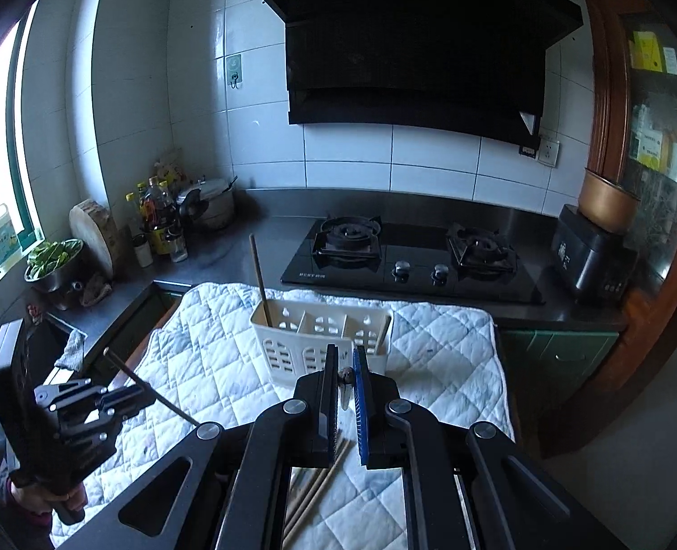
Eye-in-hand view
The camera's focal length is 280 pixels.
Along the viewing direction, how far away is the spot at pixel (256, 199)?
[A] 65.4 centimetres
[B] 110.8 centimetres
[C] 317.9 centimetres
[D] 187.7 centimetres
B
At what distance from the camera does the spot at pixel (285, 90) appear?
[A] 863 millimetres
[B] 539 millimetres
A
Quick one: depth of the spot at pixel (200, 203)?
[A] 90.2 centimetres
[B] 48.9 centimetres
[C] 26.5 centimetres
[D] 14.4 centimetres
A
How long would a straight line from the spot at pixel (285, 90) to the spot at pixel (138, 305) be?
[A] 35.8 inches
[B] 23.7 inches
A
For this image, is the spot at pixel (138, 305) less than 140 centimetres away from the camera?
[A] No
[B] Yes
B
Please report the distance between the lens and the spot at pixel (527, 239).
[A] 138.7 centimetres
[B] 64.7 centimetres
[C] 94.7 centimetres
C
